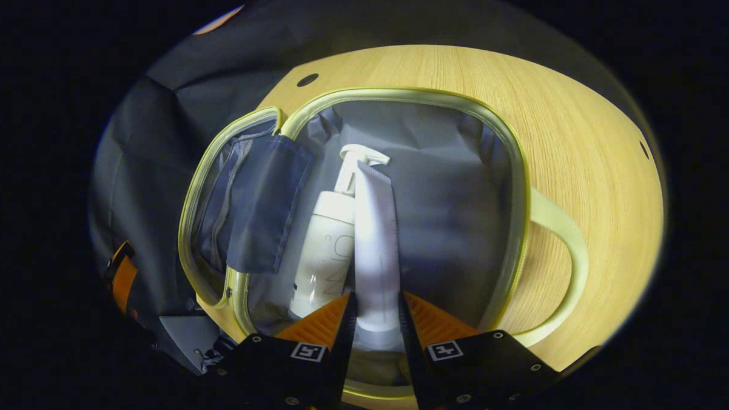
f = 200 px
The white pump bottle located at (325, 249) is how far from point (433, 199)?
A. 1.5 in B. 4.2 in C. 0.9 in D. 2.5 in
B.

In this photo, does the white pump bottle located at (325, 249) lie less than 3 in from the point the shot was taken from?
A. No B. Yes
A.

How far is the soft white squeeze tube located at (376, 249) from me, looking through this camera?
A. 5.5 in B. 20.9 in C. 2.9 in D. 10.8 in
A.

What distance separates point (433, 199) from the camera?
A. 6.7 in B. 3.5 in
A.

